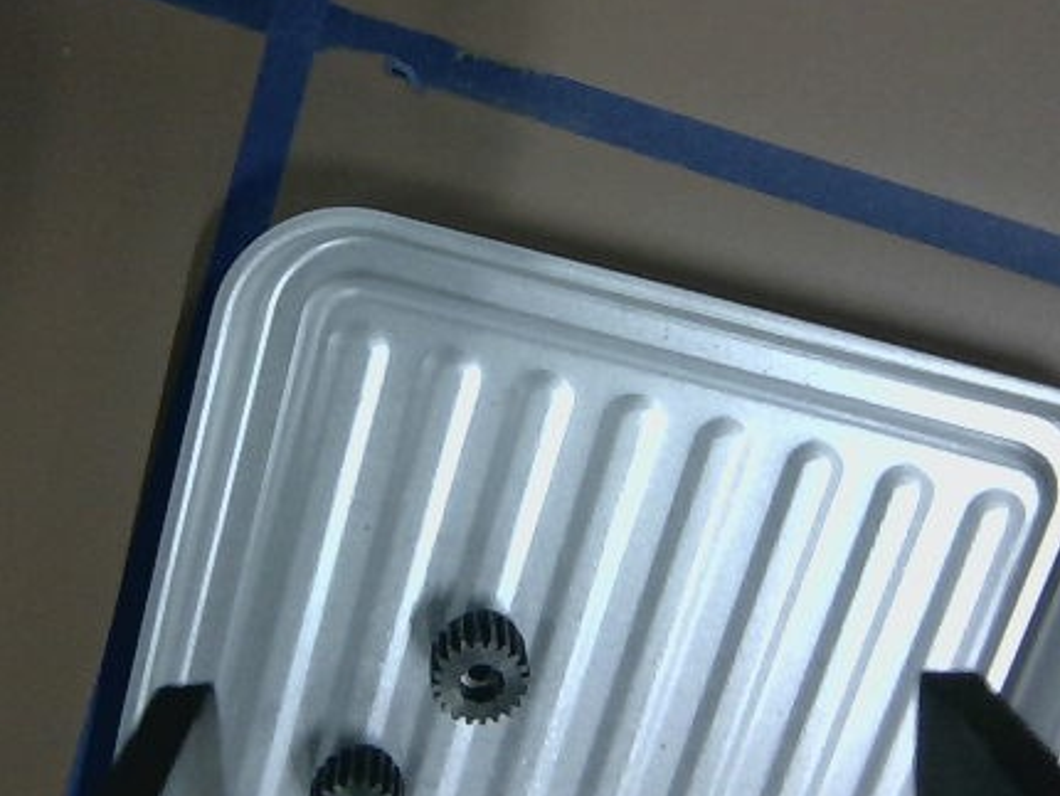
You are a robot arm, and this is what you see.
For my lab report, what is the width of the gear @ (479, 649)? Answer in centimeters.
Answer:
2.1 centimeters
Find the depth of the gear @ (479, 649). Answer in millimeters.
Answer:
244 millimeters
